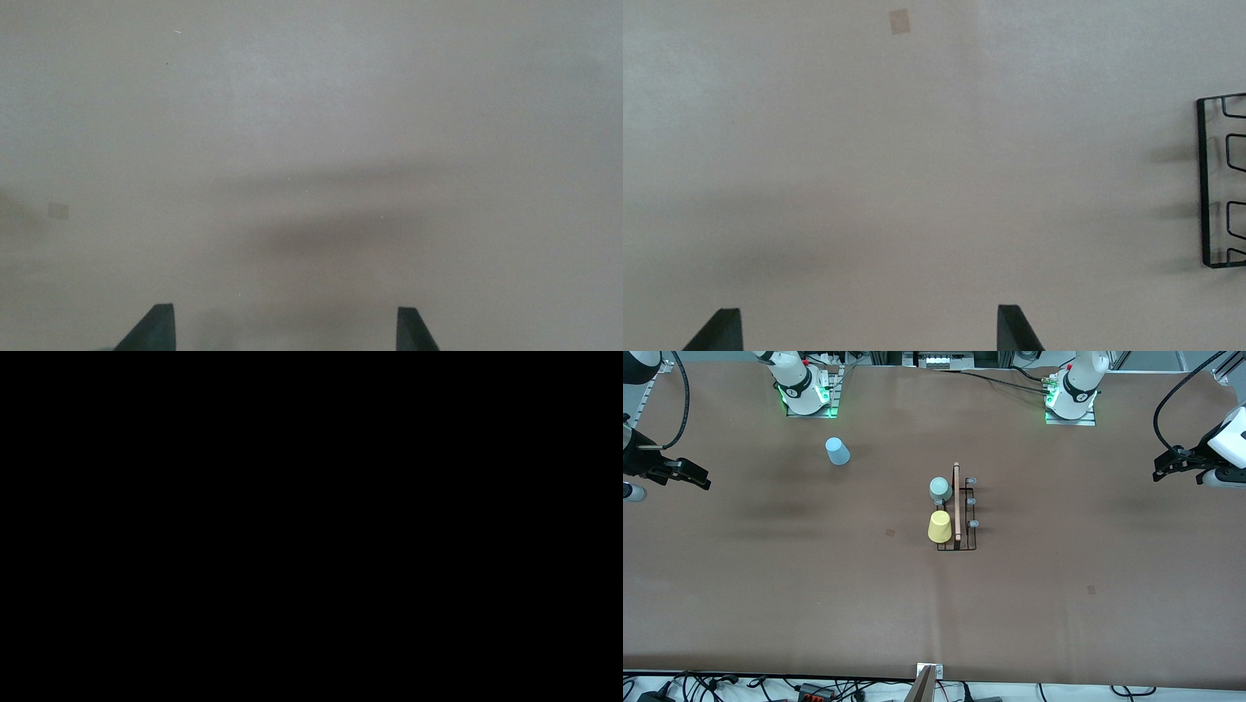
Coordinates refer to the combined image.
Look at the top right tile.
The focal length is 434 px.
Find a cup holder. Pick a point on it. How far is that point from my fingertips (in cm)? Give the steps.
Where the fingertips would meet: at (871, 315), depth ~ 16.4 cm
Cup holder: at (1223, 180), depth ~ 56.2 cm
Ahead = object depth - fingertip depth = 56.2 - 16.4 = 39.8 cm
Right of the fingertips ~ 43.5 cm
Down from the fingertips ~ -2.4 cm
Total distance = sqrt(ahead**2 + right**2 + down**2) = sqrt(39.8**2 + 43.5**2 + (-2.4)**2) = 59.0 cm
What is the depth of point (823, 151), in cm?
56.6
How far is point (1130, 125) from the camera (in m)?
0.556
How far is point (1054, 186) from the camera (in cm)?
56.7
